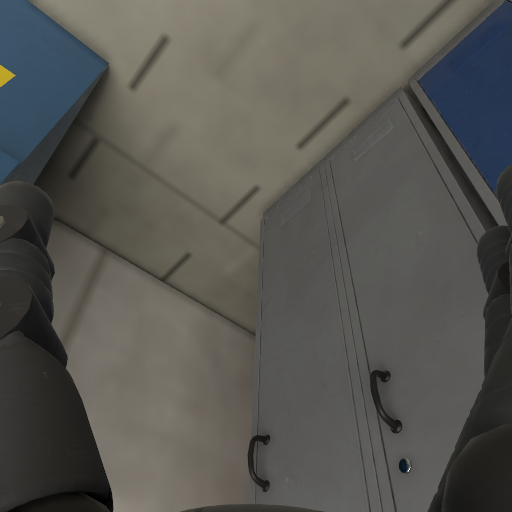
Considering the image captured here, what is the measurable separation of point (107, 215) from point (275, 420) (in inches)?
40.47

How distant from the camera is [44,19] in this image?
1.178 metres

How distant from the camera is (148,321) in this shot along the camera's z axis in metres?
1.656

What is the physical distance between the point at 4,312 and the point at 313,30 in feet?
4.226

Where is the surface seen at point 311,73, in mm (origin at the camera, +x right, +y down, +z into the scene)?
(157, -518, 1275)

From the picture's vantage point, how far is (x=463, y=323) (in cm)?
69.2

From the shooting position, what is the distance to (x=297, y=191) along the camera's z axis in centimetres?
143.4

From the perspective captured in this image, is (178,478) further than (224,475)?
No

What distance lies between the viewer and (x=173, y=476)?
1.367 meters

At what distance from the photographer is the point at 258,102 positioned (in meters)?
1.335

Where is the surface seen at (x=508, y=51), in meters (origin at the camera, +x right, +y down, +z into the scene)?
(0.542, -0.439, 0.966)

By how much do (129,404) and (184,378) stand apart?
25.1 centimetres

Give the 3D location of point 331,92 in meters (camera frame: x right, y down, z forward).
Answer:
(0.220, -0.476, 1.308)

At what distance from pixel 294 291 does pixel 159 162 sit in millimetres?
670

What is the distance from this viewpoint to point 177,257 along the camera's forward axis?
174.1 cm

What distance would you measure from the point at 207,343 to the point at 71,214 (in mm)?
709

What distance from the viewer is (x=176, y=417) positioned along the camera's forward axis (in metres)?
1.497

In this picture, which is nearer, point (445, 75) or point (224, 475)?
point (445, 75)

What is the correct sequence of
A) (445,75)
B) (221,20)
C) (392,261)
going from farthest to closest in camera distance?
(221,20), (445,75), (392,261)

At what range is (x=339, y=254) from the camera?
1.062 meters

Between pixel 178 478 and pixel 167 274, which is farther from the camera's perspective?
pixel 167 274

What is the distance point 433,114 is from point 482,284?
0.526 m

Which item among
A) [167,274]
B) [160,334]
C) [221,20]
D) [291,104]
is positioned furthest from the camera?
[167,274]
